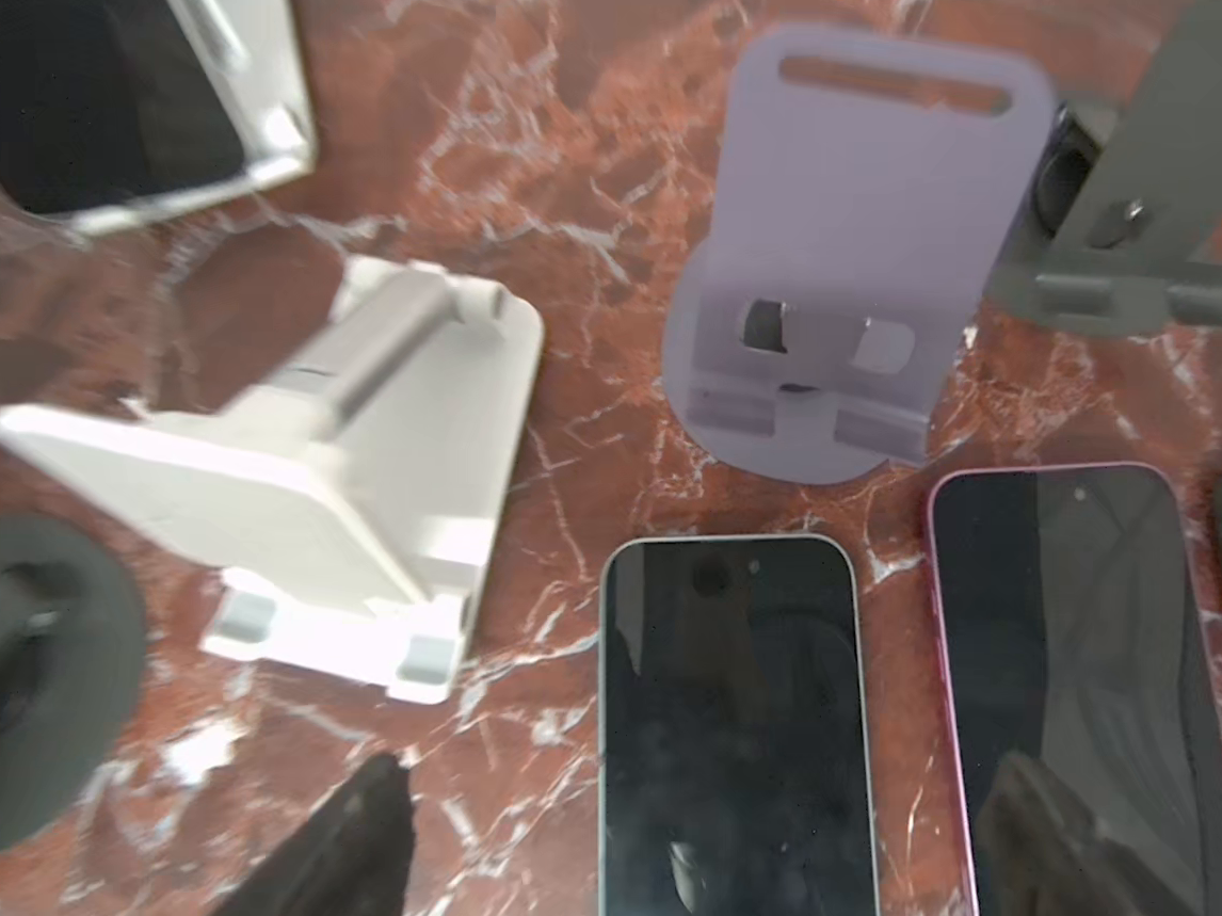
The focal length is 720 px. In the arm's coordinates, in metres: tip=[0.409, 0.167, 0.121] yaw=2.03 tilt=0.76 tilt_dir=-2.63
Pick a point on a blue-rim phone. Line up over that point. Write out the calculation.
Blue-rim phone: pixel (740, 797)
Where the gripper would land: (701, 695)
Offset right in the picture ≈ 0.010 m
Offset up in the picture ≈ -0.024 m
Picture right, in the arm's axes = (cos(yaw), sin(yaw)) = (cos(2.03), sin(2.03)) = (-0.443, 0.896)
Picture up, in the arm's axes = (-sin(yaw), cos(yaw)) = (-0.896, -0.443)
Move = offset right × picture right + offset up × picture up = 0.010 × (-0.443, 0.896) + (-0.024) × (-0.896, -0.443) = (0.017, 0.020) m
Goal = tip + move = (0.409, 0.167) + (0.017, 0.020) = (0.426, 0.187) m
Length of the move = √(0.017² + 0.020²) = 0.026 m
Lined up already (within 0.02 m)? 0.026 ≥ 0.02, so no
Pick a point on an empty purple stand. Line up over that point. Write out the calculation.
Empty purple stand: pixel (847, 253)
Where the gripper would land: (701, 695)
Offset right in the picture ≈ 0.033 m
Offset up in the picture ≈ 0.087 m
Picture right, in the arm's axes = (cos(yaw), sin(yaw)) = (cos(2.03), sin(2.03)) = (-0.443, 0.896)
Picture up, in the arm's axes = (-sin(yaw), cos(yaw)) = (-0.896, -0.443)
Move = offset right × picture right + offset up × picture up = 0.033 × (-0.443, 0.896) + 0.087 × (-0.896, -0.443) = (-0.093, -0.009) m
Goal = tip + move = (0.409, 0.167) + (-0.093, -0.009) = (0.316, 0.158) m
Length of the move = √((-0.093)² + (-0.009)²) = 0.093 m
Lined up already (within 0.02 m)? 0.093 ≥ 0.02, so no
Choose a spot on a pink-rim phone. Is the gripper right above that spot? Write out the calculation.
Pink-rim phone: pixel (1078, 674)
Where the gripper would land: (701, 695)
Offset right in the picture ≈ 0.103 m
Offset up in the picture ≈ 0.005 m
Picture right, in the arm's axes = (cos(yaw), sin(yaw)) = (cos(2.03), sin(2.03)) = (-0.443, 0.896)
Picture up, in the arm's axes = (-sin(yaw), cos(yaw)) = (-0.896, -0.443)
Move = offset right × picture right + offset up × picture up = 0.103 × (-0.443, 0.896) + 0.005 × (-0.896, -0.443) = (-0.050, 0.090) m
Goal = tip + move = (0.409, 0.167) + (-0.050, 0.090) = (0.359, 0.257) m
Length of the move = √((-0.050)² + 0.090²) = 0.103 m
Lined up (within 0.02 m)? 0.103 ≥ 0.02, so no
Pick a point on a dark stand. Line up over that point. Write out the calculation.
Dark stand: pixel (15, 663)
Where the gripper would land: (701, 695)
Offset right in the picture ≈ -0.195 m
Offset up in the picture ≈ 0.007 m
Picture right, in the arm's axes = (cos(yaw), sin(yaw)) = (cos(2.03), sin(2.03)) = (-0.443, 0.896)
Picture up, in the arm's axes = (-sin(yaw), cos(yaw)) = (-0.896, -0.443)
Move = offset right × picture right + offset up × picture up = -0.195 × (-0.443, 0.896) + 0.007 × (-0.896, -0.443) = (0.080, -0.178) m
Goal = tip + move = (0.409, 0.167) + (0.080, -0.178) = (0.489, -0.011) m
Length of the move = √(0.080² + (-0.178)²) = 0.195 m
Lined up already (within 0.02 m)? 0.195 ≥ 0.02, so no
